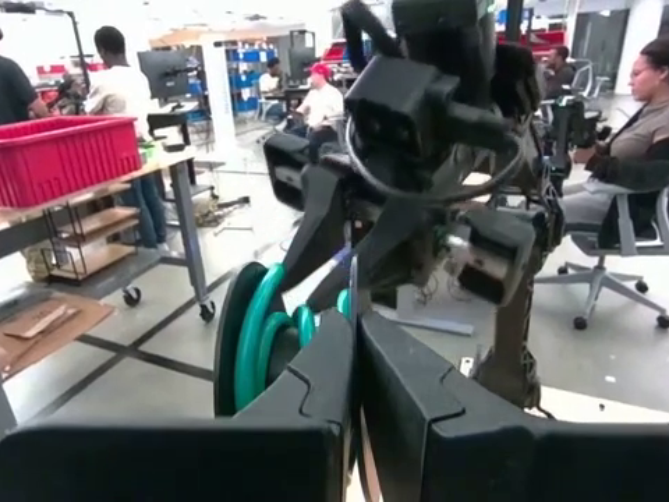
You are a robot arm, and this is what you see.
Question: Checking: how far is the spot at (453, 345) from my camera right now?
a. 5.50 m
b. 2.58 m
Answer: b.

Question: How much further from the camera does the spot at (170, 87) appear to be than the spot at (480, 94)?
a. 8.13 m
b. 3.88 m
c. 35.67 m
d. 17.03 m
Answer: b.

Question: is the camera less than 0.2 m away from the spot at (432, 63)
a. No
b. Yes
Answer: a.

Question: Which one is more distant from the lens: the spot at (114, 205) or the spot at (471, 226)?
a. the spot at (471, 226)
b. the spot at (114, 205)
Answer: b.

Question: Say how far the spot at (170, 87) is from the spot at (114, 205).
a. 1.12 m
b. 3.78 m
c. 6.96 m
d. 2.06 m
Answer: d.

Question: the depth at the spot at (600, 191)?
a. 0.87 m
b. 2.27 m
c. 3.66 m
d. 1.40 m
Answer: b.

